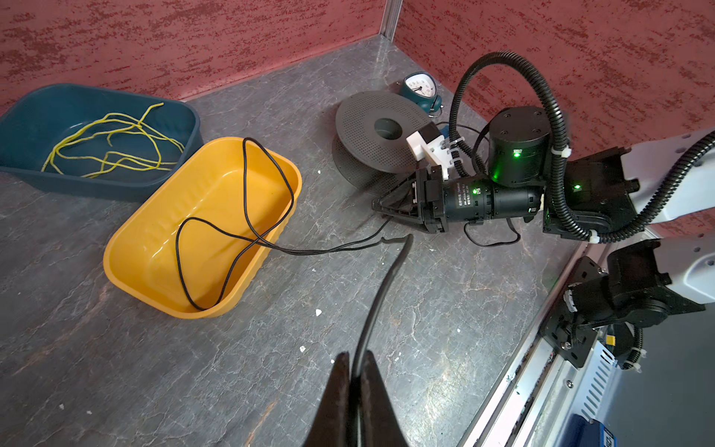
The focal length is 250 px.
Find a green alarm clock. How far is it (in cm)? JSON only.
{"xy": [418, 89], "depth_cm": 57.3}
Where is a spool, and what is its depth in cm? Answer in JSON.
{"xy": [378, 118], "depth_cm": 47.9}
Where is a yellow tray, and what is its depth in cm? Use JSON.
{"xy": [202, 191], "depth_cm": 40.5}
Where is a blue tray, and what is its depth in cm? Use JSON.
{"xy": [60, 107], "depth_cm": 39.8}
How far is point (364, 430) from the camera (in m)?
0.065
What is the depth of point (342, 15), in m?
0.651
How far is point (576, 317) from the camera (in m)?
0.409
